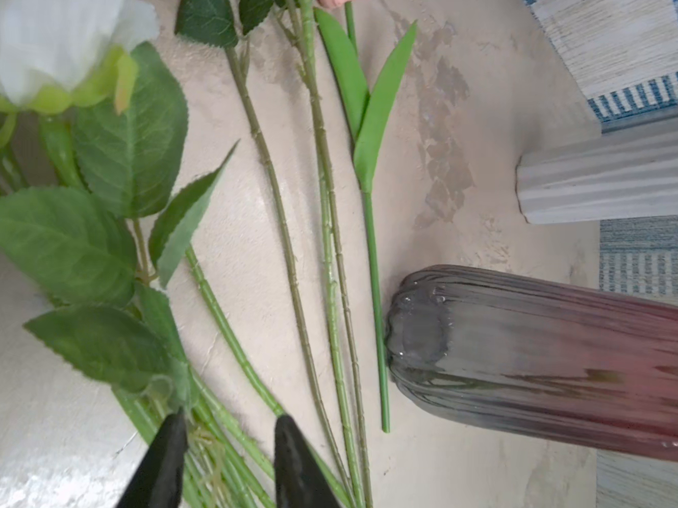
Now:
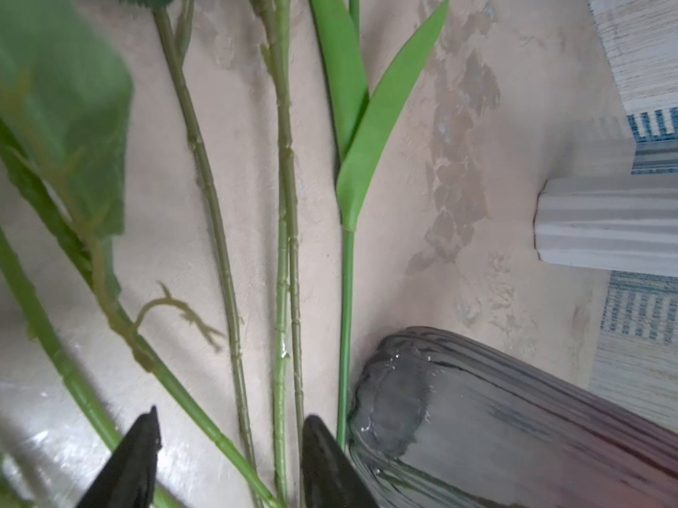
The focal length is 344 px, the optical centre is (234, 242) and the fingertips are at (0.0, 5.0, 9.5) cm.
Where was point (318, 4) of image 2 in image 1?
[326, 34]
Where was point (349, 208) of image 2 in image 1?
[365, 176]
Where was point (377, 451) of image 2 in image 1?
[416, 361]
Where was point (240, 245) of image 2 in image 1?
[292, 203]
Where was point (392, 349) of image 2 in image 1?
[414, 282]
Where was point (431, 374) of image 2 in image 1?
[448, 299]
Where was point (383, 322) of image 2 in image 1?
[402, 267]
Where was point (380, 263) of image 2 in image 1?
[393, 220]
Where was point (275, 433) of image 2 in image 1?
[331, 346]
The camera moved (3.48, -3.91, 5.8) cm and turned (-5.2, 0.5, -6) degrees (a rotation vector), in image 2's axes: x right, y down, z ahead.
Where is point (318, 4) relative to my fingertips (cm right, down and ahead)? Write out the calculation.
In image 1: (326, 34)
Lens distortion: small
Without the rotation = (326, 34) rotated by (5.2, -0.5, 6) degrees = (352, 1)
Shift in x = 352 - 318 = 34 px
Pixels from centre = 352 - 234 = 118 px
Depth = (focal length * move right - pixels from centre * move ahead) / shift = (344 * 3.48 - 118 * 5.8) / 34 = (1197.12 - 684.4) / 34 = 512.72 / 34 = 15.1 cm
Right of the camera ≈ 3.7 cm
Down from the camera ≈ -9.8 cm
From the fingertips = (right, down, depth) - fingertips = (3.7, -9.8, 15.1) - (0.0, 5.0, 9.5) = (3.7, -14.8, 5.6) cm
Is that point where the fingertips would close? no
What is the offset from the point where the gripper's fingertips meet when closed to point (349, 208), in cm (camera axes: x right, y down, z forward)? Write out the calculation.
In image 1: (365, 176)
Lens distortion: small
Without the rotation = (365, 176) rotated by (5.2, -0.5, 6) degrees = (372, 158)
Shift in y = 158 - 208 = -50 px
Pixels from centre = 158 - 242 = -84 px
Depth = (focal length * move down - pixels from centre * move ahead) / shift = (344 * (-3.91) - (-84) * 5.8) / (-50) = (-1345.04 - (-487.2)) / (-50) = -857.84 / (-50) = 17.2 cm
Right of the camera = (x - centre x) * depth / focal length = (349 - 234) * 17.2 / 344 = 5.8 cm
Down from the camera = (y - centre y) * depth / focal length = (208 - 242) * 17.2 / 344 = -1.7 cm
From the fingertips = (right, down, depth) - fingertips = (5.8, -1.7, 17.2) - (0.0, 5.0, 9.5) = (5.8, -6.7, 7.7) cm
Is that point where the fingertips would close? no
